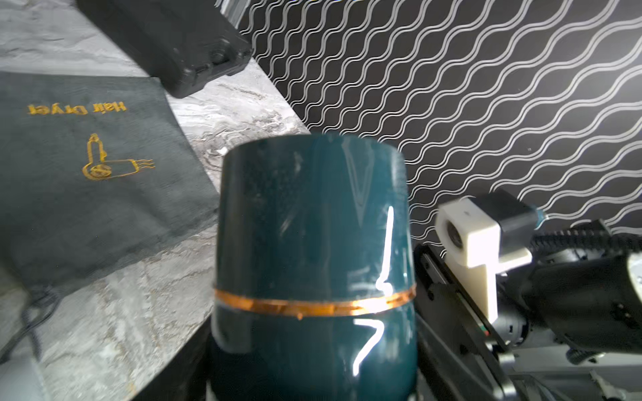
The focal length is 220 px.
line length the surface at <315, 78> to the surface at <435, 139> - 359 millimeters
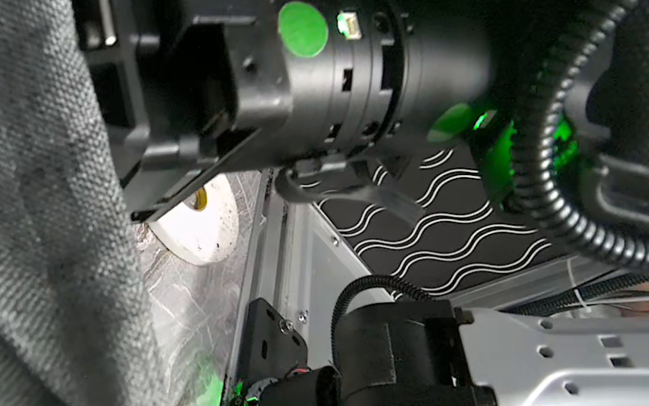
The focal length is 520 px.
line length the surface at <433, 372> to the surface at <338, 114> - 200 millimeters
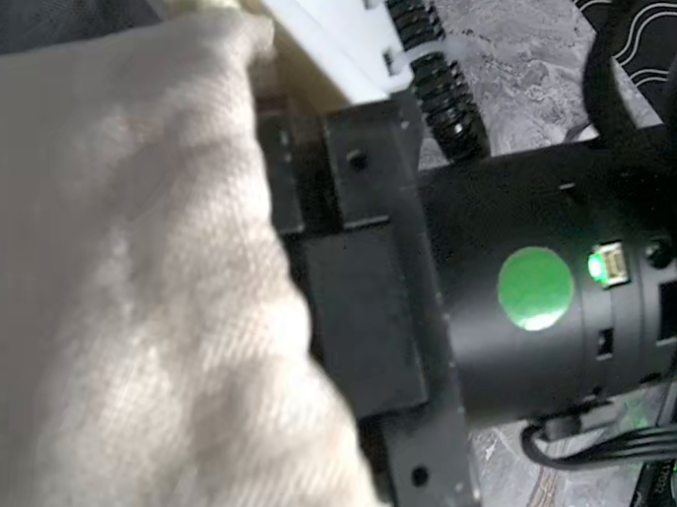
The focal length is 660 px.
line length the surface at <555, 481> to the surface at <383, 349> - 276 millimeters
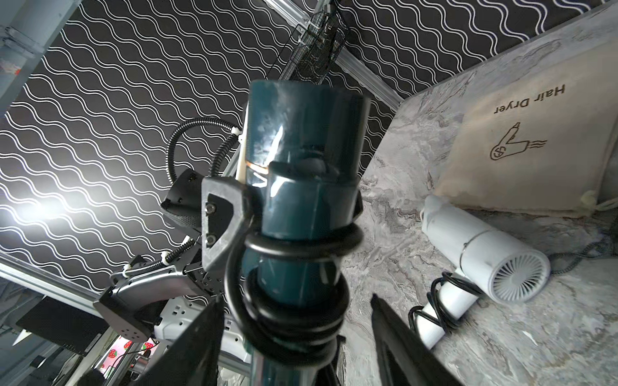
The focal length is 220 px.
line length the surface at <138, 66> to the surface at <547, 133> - 916 millimeters
